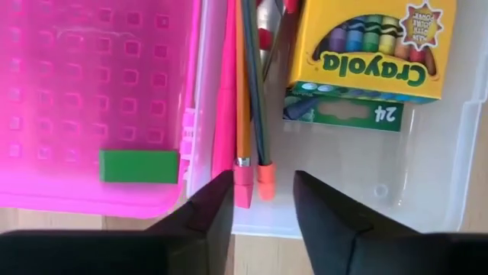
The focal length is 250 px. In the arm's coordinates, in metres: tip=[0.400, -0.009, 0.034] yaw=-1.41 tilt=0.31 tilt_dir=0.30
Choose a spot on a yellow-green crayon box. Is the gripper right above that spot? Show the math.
Yellow-green crayon box: pixel (371, 46)
Spot straight below the gripper: (267, 176)
Error right in the picture ~ 0.049 m
Error up in the picture ~ 0.062 m
Picture right, in the arm's axes = (cos(yaw), sin(yaw)) = (cos(-1.41), sin(-1.41)) = (0.160, -0.987)
Picture up, in the arm's axes = (-sin(yaw), cos(yaw)) = (0.987, 0.160)
Move = error right * picture right + error up * picture up = 0.049 * (0.160, -0.987) + 0.062 * (0.987, 0.160) = (0.069, -0.038) m
Target = tip + move = (0.400, -0.009) + (0.069, -0.038) = (0.469, -0.047) m
Distance to move = sqrt(0.069**2 + (-0.038)**2) = 0.079 m
Lined up (within 0.02 m)? 0.079 >= 0.02, so no
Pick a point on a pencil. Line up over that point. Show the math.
Pencil: pixel (242, 168)
Spot straight below the gripper: (267, 176)
Error right in the picture ~ -0.013 m
Error up in the picture ~ 0.004 m
Picture right, in the arm's axes = (cos(yaw), sin(yaw)) = (cos(-1.41), sin(-1.41)) = (0.160, -0.987)
Picture up, in the arm's axes = (-sin(yaw), cos(yaw)) = (0.987, 0.160)
Move = error right * picture right + error up * picture up = -0.013 * (0.160, -0.987) + 0.004 * (0.987, 0.160) = (0.002, 0.013) m
Target = tip + move = (0.400, -0.009) + (0.002, 0.013) = (0.402, 0.004) m
Distance to move = sqrt(0.002**2 + 0.013**2) = 0.013 m
Lined up before moving (within 0.02 m)? 0.013 < 0.02, so yes
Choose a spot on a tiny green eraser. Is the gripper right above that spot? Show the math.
Tiny green eraser: pixel (127, 165)
Spot straight below the gripper: (267, 176)
Error right in the picture ~ -0.083 m
Error up in the picture ~ 0.003 m
Picture right, in the arm's axes = (cos(yaw), sin(yaw)) = (cos(-1.41), sin(-1.41)) = (0.160, -0.987)
Picture up, in the arm's axes = (-sin(yaw), cos(yaw)) = (0.987, 0.160)
Move = error right * picture right + error up * picture up = -0.083 * (0.160, -0.987) + 0.003 * (0.987, 0.160) = (-0.010, 0.082) m
Target = tip + move = (0.400, -0.009) + (-0.010, 0.082) = (0.390, 0.073) m
Distance to move = sqrt((-0.010)**2 + 0.082**2) = 0.083 m
Lined up (within 0.02 m)? 0.083 >= 0.02, so no
